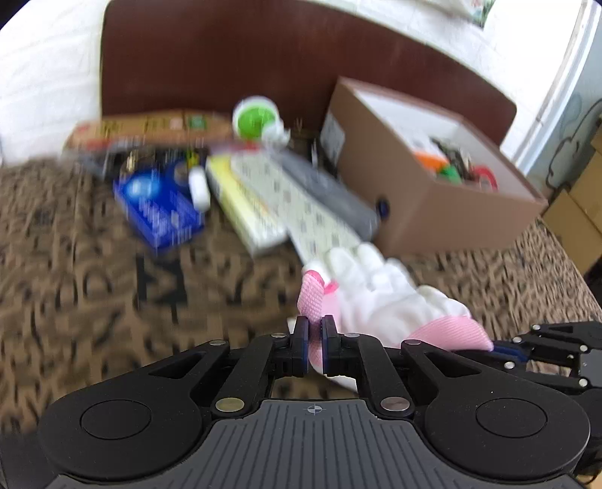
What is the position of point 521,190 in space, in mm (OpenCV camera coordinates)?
(367, -116, 385)

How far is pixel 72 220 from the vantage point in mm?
215

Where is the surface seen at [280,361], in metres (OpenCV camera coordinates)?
(-0.011, 0.036, 0.093)

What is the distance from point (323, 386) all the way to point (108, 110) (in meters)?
0.463

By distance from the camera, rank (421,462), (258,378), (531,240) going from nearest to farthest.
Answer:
(421,462)
(258,378)
(531,240)

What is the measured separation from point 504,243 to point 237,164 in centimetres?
42.8

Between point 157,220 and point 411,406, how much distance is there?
25.3cm

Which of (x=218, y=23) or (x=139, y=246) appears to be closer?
(x=139, y=246)

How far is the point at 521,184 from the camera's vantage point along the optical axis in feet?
1.258

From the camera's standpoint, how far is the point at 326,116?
1.387ft

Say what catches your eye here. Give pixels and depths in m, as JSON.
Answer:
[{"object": "blue booklet", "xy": [162, 210], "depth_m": 0.242}, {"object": "brown cardboard box", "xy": [432, 210], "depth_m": 0.264}, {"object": "dark wooden board", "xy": [262, 55], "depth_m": 0.327}, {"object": "grey insole", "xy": [331, 192], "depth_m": 0.304}, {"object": "yellow box", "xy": [245, 210], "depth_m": 0.265}, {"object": "patterned insole", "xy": [301, 210], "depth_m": 0.293}]

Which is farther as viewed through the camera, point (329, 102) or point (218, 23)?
point (329, 102)

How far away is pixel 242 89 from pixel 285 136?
0.109 metres

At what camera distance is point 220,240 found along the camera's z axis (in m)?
0.263

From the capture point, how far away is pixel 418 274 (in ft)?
1.028

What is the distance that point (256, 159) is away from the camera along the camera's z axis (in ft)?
1.025

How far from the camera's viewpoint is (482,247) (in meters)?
0.378

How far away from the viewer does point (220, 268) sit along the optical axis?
242 millimetres
